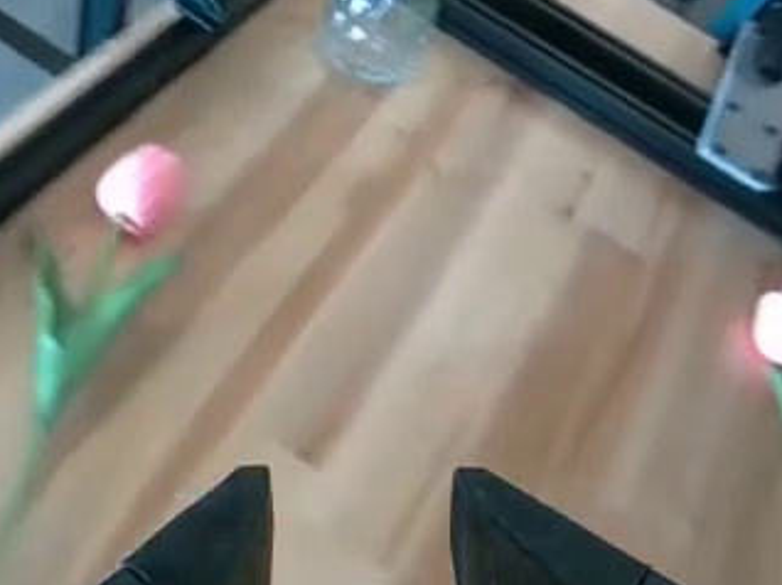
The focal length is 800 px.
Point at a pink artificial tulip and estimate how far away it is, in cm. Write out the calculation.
Pixel: (141, 180)
Opposite edges: (118, 162), (170, 214)
Apparent size = √((170 - 118)² + (214 - 162)²) = 74 px
Actual size ≈ 3.4 cm
Distance = focal length × actual size / apparent size = 800 × 3.4 / 74 = 36.8 cm
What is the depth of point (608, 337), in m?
0.44
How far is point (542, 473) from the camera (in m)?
0.38
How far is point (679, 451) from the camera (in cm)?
41.2
